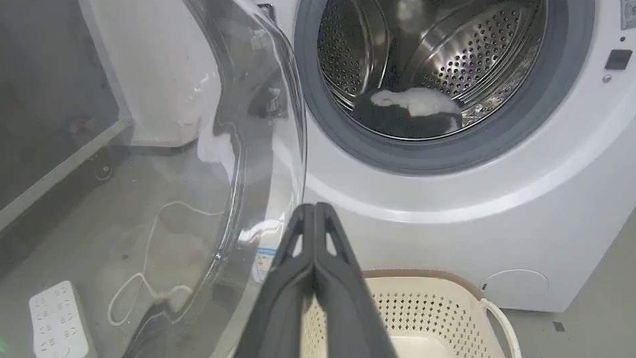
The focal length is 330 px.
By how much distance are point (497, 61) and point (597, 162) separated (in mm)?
309

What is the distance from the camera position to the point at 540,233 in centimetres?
49.4

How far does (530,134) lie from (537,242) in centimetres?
18.5

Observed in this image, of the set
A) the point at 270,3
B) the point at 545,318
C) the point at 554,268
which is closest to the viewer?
the point at 270,3

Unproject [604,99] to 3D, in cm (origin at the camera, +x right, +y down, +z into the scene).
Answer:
(34.7, -9.7, 39.0)

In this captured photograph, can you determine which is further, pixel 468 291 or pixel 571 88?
pixel 468 291

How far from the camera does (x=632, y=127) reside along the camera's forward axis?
0.38 meters

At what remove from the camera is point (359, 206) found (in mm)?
534

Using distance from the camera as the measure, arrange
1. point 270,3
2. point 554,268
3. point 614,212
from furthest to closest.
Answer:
point 554,268, point 614,212, point 270,3

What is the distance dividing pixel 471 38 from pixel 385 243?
0.44 m

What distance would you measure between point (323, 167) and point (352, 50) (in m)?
0.36

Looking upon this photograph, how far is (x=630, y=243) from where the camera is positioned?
2.451 feet

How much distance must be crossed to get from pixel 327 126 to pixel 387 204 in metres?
0.16

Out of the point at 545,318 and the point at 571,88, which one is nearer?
the point at 571,88

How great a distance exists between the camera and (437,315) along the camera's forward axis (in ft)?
1.87

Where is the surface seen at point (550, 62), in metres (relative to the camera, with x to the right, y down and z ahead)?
(0.279, -0.140, 0.392)

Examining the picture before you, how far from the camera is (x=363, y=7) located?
0.71 m

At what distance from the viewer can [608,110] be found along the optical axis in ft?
1.30

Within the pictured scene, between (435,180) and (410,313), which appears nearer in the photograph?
(435,180)

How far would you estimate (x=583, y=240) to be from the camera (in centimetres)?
48.9

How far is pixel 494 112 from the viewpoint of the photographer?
489mm

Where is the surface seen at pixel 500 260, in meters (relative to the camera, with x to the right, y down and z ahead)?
(0.303, 0.137, 0.540)

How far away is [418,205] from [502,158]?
136 millimetres
